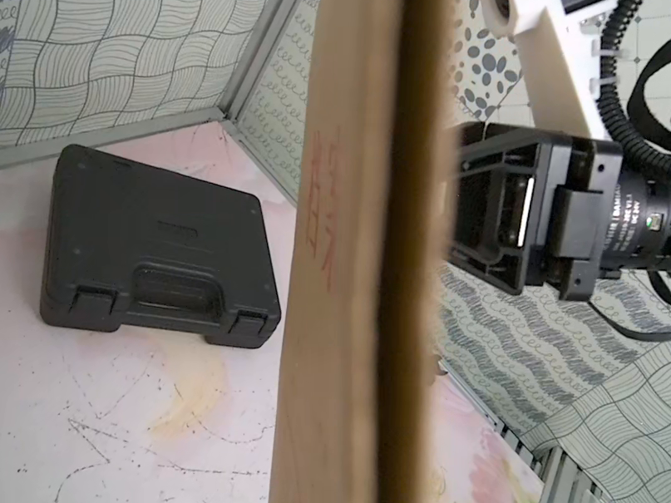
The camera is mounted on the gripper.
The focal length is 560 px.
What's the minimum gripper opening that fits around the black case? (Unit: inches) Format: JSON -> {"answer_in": 9.0}
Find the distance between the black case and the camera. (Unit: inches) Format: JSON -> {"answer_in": 22.6}
